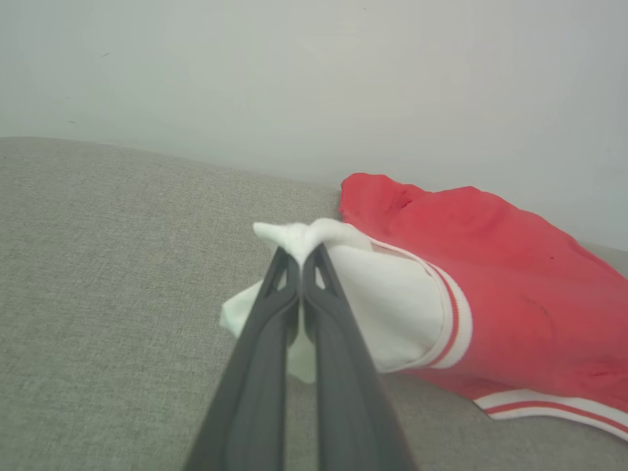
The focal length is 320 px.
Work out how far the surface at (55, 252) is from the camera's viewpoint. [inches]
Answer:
About 8.2 inches from the camera.
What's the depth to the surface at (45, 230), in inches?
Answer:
Estimated at 8.7 inches.
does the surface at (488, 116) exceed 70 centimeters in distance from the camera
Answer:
No
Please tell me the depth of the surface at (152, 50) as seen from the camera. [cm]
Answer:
It's about 40.9 centimeters away.
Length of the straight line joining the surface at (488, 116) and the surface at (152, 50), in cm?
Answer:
Just about 48.7 centimeters.
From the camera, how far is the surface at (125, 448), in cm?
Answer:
It's about 14.0 centimeters away.
